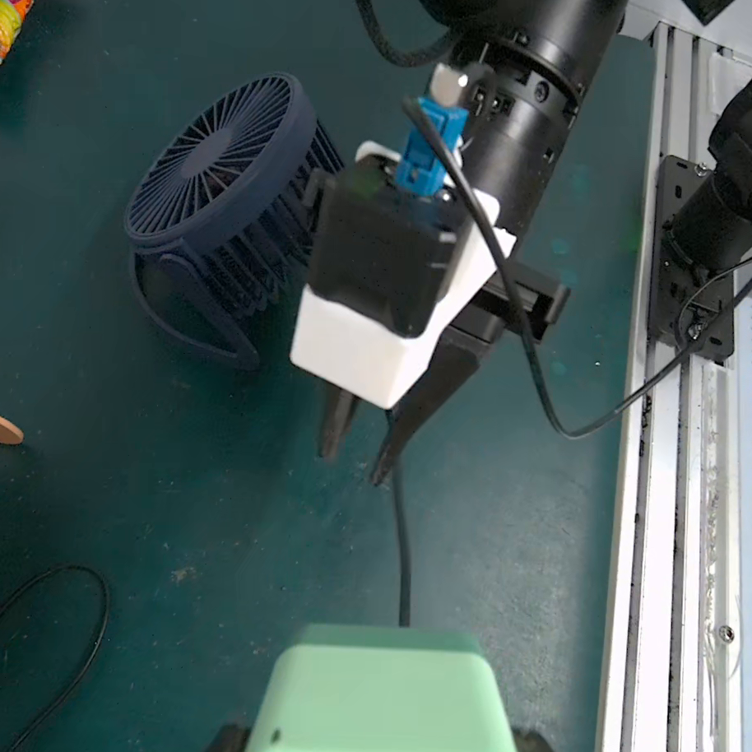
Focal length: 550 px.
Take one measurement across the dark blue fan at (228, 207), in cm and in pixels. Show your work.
Real span: about 16.3 cm
Edges: (169, 334), (291, 77)
Span in the image = sqrt((291 - 169)^2 + (334 - 77)^2) = 284 px
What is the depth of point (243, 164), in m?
0.288
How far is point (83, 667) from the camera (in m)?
0.284
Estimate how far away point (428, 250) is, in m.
0.167
